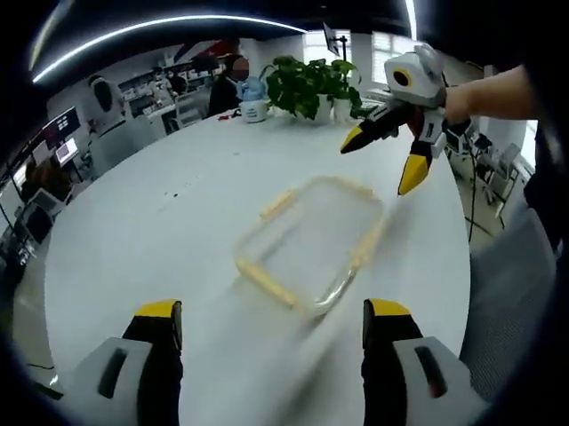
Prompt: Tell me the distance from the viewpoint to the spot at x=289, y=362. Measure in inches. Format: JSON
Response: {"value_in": 5.9}

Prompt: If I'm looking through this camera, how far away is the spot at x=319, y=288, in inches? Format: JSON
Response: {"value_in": 8.3}

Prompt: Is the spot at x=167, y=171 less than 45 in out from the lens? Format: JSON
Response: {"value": true}

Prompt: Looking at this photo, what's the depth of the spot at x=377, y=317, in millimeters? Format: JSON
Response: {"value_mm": 78}

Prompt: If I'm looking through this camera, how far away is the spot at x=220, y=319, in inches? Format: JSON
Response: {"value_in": 7.3}

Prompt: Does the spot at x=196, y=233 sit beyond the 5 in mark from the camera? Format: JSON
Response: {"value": true}

